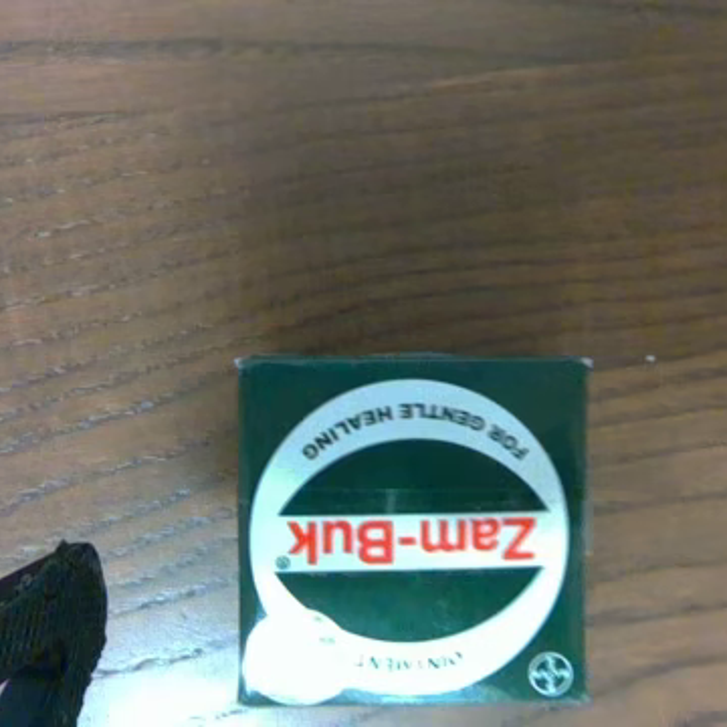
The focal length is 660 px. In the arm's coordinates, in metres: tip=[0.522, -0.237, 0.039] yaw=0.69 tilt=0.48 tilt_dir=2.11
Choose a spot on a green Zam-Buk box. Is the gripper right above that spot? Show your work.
Green Zam-Buk box: at (412, 453)
Going straight down, the gripper lands at: (417, 567)
Gap right in the image: about -0.001 m
Gap up in the image: about 0.020 m
Image right, in the arm's axes = (cos(yaw), sin(yaw)) = (cos(0.69), sin(0.69)) = (0.771, 0.637)
Image up, in the arm's axes = (-sin(yaw), cos(yaw)) = (-0.637, 0.771)
Move = gap right * image right + gap up * image up = -0.001 * (0.771, 0.637) + 0.020 * (-0.637, 0.771) = (-0.014, 0.015) m
Goal = tip + move = (0.522, -0.237) + (-0.014, 0.015) = (0.508, -0.222) m
Distance to move = sqrt((-0.014)^2 + 0.015^2) = 0.021 m
Lined up (within 0.02 m)? 0.021 >= 0.02, so no
